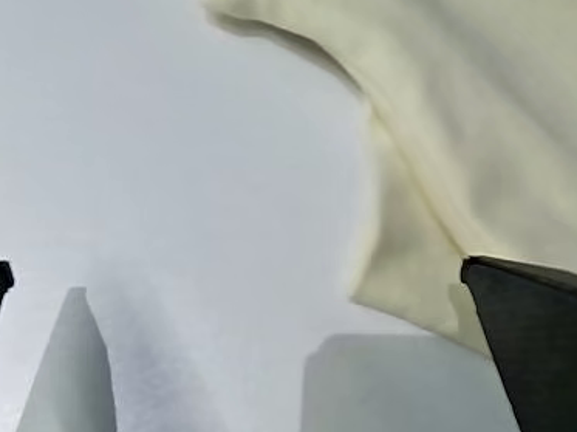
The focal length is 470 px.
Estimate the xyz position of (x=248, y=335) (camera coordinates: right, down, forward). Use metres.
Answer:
(-0.011, 0.032, 0.124)

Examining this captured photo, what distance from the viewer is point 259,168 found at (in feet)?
0.495

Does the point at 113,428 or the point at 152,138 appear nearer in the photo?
the point at 113,428

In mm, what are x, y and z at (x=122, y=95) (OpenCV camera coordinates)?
(-55, -40, 160)

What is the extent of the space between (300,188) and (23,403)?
9.6 centimetres

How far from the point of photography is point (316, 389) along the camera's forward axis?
119 millimetres

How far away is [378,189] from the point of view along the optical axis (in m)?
0.147

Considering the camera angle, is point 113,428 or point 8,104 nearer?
point 113,428

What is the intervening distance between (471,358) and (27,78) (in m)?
0.165

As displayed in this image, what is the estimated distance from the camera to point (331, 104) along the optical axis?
0.545 feet

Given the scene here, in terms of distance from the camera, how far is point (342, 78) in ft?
0.565

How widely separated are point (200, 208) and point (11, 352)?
0.064 m

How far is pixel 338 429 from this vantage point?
11.5 centimetres

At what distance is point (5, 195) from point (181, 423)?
0.280 ft

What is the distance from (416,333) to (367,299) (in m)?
0.017

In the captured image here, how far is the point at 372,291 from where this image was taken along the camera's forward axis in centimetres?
13.2

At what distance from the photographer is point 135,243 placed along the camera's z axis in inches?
5.28

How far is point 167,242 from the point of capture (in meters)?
0.135

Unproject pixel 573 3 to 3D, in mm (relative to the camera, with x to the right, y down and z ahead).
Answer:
(114, -84, 202)

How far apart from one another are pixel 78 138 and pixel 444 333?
126mm
